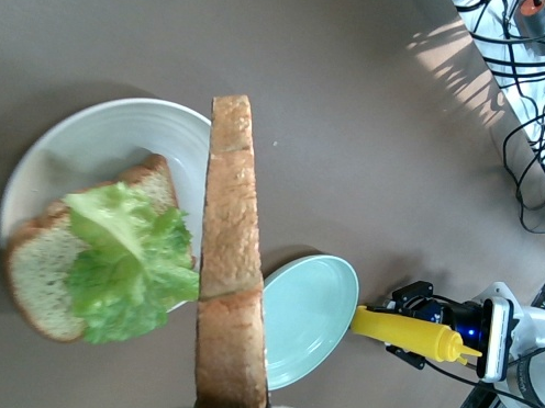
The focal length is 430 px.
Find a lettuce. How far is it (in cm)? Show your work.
Pixel: (135, 273)
Opposite edges: (70, 270), (188, 250)
Span in pixels = sqrt((188 - 70)**2 + (270 - 250)**2) = 120 px
Actual span ~ 9.9 cm
Depth = focal length * actual span / span in pixels = 430 * 9.9 / 120 = 35.5 cm
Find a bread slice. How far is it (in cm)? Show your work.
Pixel: (231, 370)
Opposite edges: (200, 287), (263, 285)
Span in pixels = sqrt((263 - 200)**2 + (287 - 285)**2) = 63 px
Actual span ~ 1.8 cm
Depth = focal length * actual span / span in pixels = 430 * 1.8 / 63 = 12.3 cm
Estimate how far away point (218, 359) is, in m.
0.11
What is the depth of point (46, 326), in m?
0.31
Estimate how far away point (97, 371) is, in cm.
41.7
